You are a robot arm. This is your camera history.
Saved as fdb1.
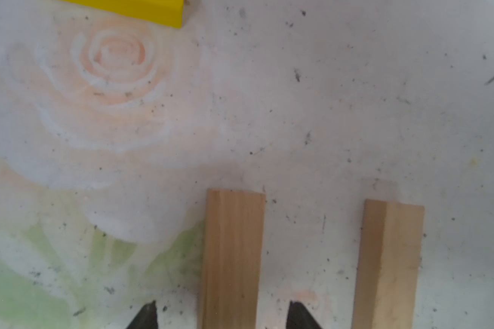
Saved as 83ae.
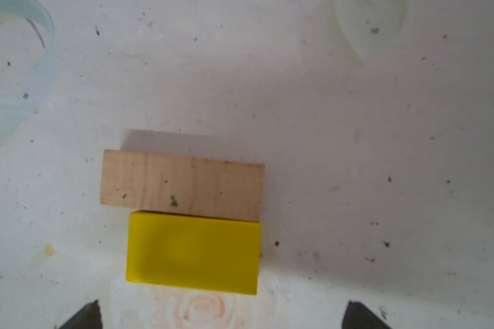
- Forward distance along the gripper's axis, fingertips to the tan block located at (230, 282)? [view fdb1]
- 1.6 cm
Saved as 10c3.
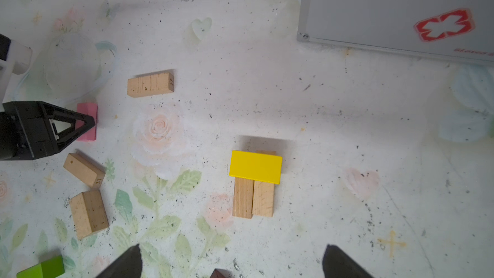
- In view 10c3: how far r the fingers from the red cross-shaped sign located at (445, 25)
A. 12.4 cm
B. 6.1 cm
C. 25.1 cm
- C. 25.1 cm
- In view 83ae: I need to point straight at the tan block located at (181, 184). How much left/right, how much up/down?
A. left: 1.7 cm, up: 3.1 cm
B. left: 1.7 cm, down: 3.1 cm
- A. left: 1.7 cm, up: 3.1 cm
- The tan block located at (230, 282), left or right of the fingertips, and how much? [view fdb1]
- Right: 0.4 cm
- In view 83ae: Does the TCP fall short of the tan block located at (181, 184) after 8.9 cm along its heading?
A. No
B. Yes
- A. No
